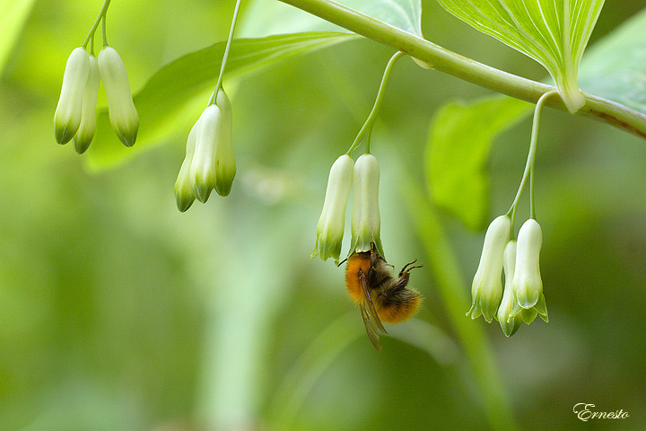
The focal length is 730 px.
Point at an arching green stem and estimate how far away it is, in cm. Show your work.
Pixel: (530, 159)
Edge pixels: (512, 236), (546, 92)
Span in pixels = √((546 - 512)² + (236 - 92)²) = 148 px
Actual span ≈ 2.2 cm
Distance = focal length · actual span / span in pixels = 730 · 2.2 / 148 = 10.9 cm
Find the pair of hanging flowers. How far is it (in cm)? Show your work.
Pixel: (515, 276)
Edge pixels: (505, 334), (509, 216)
Span in pixels = √((509 - 505)² + (334 - 216)²) = 118 px
Actual span ≈ 1.8 cm
Distance = focal length · actual span / span in pixels = 730 · 1.8 / 118 = 11.1 cm
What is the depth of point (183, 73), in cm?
12.5
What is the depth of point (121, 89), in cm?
11.4
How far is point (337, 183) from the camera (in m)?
0.12
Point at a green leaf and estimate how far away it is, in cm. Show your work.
Pixel: (194, 83)
Edge pixels: (88, 151), (348, 34)
Span in pixels = √((348 - 88)² + (151 - 34)²) = 285 px
Actual span ≈ 5.0 cm
Distance = focal length · actual span / span in pixels = 730 · 5.0 / 285 = 12.8 cm
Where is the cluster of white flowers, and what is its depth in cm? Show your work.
Pixel: (207, 155)
Edge pixels: (185, 210), (223, 90)
Span in pixels = √((223 - 185)² + (210 - 90)²) = 126 px
Actual span ≈ 1.9 cm
Distance = focal length · actual span / span in pixels = 730 · 1.9 / 126 = 11.0 cm
